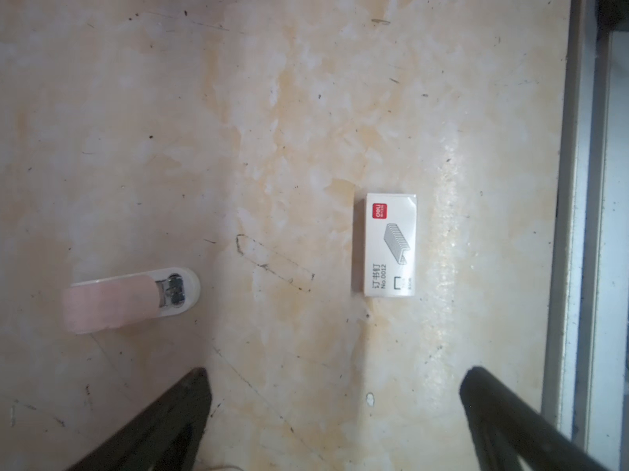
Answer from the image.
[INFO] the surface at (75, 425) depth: 0.187 m.
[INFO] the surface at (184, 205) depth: 0.183 m.
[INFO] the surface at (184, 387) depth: 0.086 m.
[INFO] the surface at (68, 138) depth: 0.192 m.
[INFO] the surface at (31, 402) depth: 0.190 m.
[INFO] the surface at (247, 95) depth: 0.180 m.
